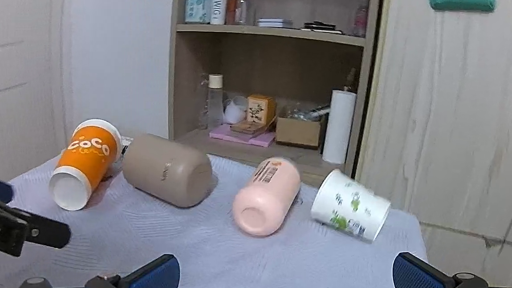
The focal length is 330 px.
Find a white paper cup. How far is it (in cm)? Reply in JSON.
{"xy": [347, 206], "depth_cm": 37.8}
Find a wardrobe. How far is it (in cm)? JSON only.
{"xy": [480, 113], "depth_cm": 57.2}
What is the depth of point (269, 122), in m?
0.988
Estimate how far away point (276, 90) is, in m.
1.018
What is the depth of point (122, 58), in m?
1.208
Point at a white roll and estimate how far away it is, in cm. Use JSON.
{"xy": [342, 99], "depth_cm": 76.7}
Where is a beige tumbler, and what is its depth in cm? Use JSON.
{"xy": [173, 172], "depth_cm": 37.7}
